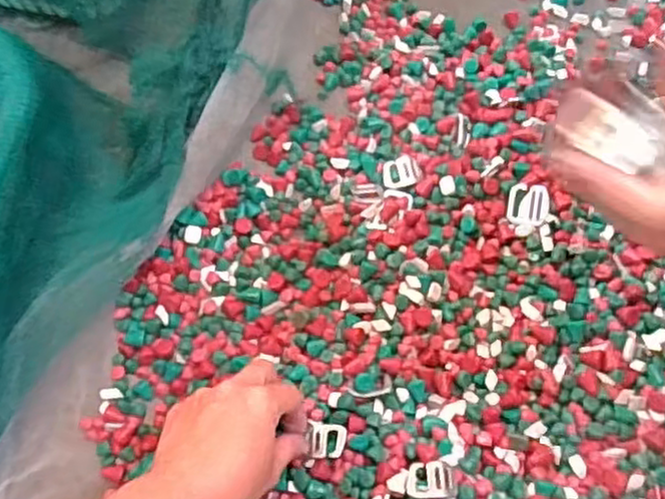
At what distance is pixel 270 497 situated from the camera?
1.649 ft

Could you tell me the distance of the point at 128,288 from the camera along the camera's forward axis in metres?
0.596

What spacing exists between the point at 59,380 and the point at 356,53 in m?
0.393

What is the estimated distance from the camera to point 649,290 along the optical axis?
1.825 ft

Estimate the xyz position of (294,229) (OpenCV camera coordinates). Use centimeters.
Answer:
(-3.2, -1.7, 61.9)

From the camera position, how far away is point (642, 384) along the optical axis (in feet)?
1.693

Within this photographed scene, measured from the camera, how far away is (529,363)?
1.768 ft

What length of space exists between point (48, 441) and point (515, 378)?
34.8 centimetres

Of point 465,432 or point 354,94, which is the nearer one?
point 465,432

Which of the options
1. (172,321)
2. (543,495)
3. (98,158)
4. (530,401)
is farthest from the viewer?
(98,158)

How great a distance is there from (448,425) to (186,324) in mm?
224

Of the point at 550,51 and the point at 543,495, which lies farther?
the point at 550,51

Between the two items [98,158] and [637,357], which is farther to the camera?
[98,158]

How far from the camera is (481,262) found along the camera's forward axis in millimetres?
589

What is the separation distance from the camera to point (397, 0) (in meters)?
0.712

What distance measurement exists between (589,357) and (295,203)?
10.65 inches

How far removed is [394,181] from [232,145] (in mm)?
147

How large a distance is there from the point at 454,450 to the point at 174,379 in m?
0.225

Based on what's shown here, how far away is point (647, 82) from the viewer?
0.667 meters

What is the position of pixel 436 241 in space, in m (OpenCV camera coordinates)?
(0.085, -0.006, 0.587)

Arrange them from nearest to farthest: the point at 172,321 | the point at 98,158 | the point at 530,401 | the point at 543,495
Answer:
the point at 543,495 < the point at 530,401 < the point at 172,321 < the point at 98,158

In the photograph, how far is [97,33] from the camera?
661 mm

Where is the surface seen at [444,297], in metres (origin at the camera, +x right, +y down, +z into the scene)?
(0.089, 0.038, 0.572)
